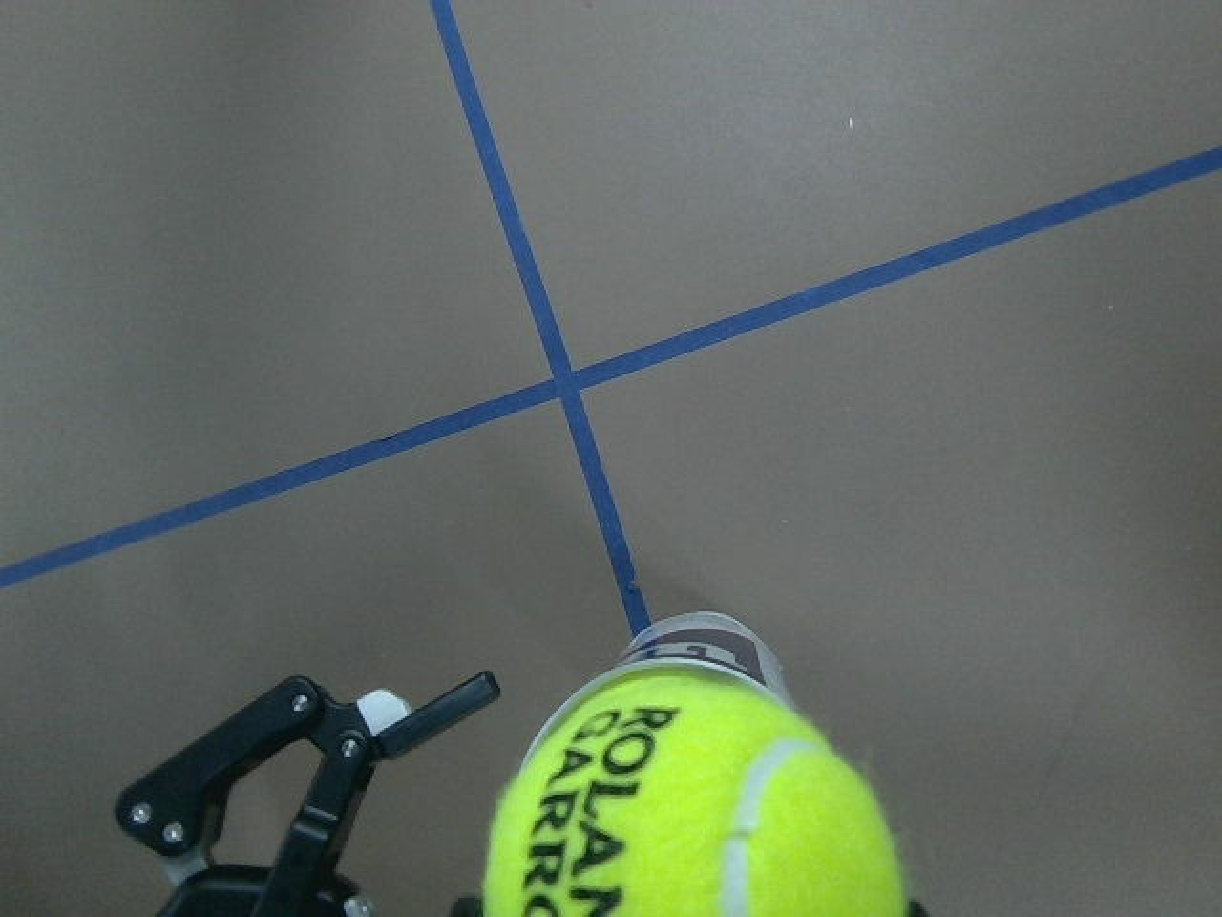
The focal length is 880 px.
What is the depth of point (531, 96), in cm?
45.2
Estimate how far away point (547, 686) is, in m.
0.421
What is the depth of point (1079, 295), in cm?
40.9
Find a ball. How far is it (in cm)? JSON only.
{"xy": [680, 797], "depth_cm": 12.6}
